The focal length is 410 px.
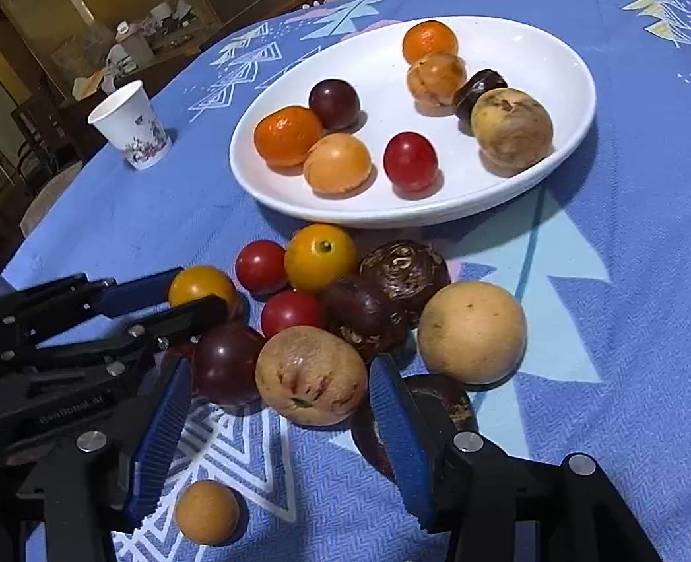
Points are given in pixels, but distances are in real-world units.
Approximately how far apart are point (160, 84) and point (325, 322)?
1308mm

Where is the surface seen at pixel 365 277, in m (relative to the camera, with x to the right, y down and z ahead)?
(0.008, -0.001, 0.165)

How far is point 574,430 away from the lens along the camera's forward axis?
131 mm

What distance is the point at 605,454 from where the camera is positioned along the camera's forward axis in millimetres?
121

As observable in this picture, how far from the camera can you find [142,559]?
141mm

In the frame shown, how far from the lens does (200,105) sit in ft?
1.500

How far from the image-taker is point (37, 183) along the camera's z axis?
1697 mm

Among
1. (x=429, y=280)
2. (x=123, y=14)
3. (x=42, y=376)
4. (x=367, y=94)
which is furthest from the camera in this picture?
(x=123, y=14)

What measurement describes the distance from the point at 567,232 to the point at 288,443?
16.9cm

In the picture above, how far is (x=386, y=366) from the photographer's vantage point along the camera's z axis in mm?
115

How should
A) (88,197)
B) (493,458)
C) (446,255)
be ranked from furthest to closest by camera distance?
(88,197)
(446,255)
(493,458)

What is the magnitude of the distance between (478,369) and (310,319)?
0.075 metres

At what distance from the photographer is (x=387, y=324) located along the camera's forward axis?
155mm

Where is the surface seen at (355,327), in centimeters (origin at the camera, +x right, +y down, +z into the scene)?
(0.4, 1.8, 16.0)

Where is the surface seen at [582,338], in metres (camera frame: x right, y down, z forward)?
(0.102, 0.025, 0.152)

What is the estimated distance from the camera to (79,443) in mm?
67

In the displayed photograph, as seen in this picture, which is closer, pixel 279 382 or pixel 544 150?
pixel 279 382

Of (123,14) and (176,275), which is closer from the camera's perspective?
(176,275)

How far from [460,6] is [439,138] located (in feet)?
0.915

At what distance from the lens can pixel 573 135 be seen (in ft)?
0.555

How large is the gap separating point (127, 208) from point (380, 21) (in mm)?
365

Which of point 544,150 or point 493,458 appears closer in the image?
point 493,458

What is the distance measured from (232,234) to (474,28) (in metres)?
0.266
